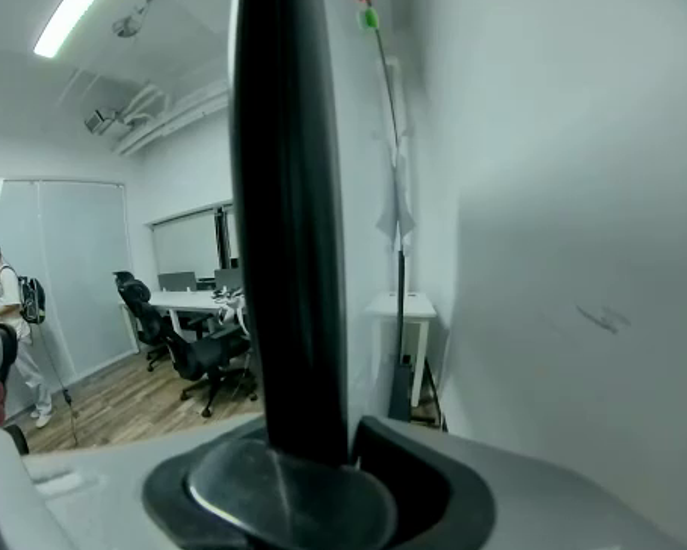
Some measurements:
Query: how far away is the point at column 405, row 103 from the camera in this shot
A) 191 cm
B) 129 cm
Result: A)
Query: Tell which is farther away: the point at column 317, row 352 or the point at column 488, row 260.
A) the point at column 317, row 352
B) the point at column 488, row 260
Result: B)
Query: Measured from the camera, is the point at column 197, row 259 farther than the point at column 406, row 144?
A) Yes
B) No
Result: A)
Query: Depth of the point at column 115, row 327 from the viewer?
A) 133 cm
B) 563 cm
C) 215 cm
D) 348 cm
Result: C)
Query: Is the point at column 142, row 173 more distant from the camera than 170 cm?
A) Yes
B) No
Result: A)
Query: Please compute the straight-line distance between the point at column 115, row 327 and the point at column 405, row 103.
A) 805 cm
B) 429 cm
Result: B)
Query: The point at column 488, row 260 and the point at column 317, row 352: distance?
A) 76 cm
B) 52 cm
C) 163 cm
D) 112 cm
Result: D)
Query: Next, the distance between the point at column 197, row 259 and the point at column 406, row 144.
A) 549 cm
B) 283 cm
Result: B)
